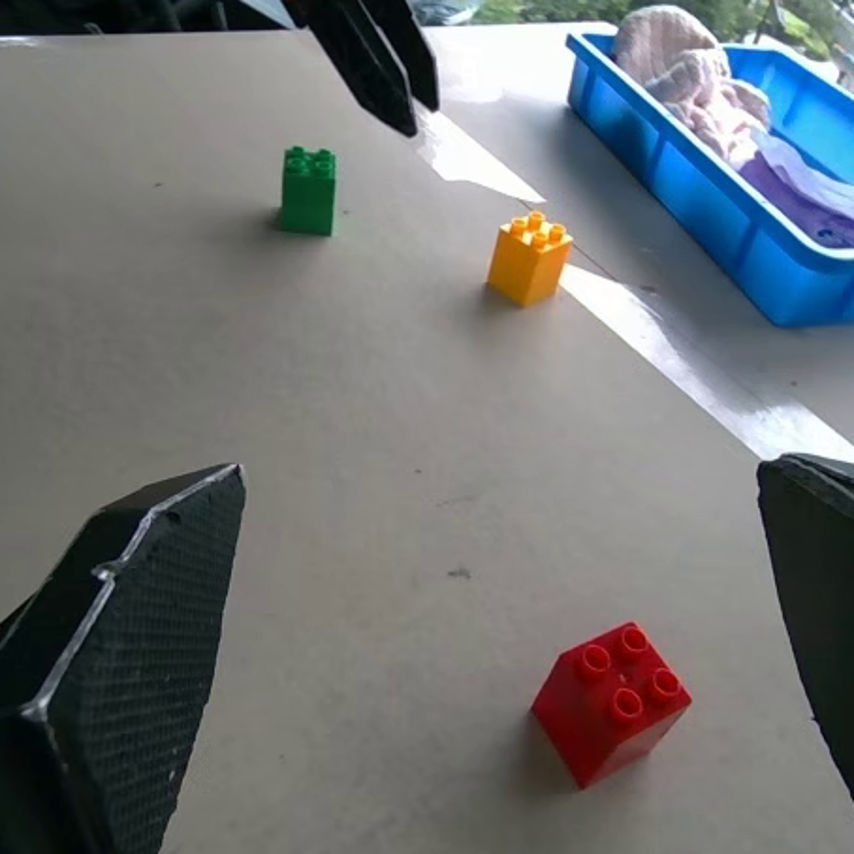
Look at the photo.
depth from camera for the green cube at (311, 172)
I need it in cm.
41 centimetres.
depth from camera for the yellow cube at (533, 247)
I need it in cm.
38 centimetres.
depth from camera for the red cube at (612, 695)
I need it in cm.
21 centimetres.
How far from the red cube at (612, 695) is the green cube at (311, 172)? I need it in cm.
Looks like 31 centimetres.
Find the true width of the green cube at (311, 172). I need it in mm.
I'd say 28 millimetres.
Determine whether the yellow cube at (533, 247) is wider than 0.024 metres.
Yep
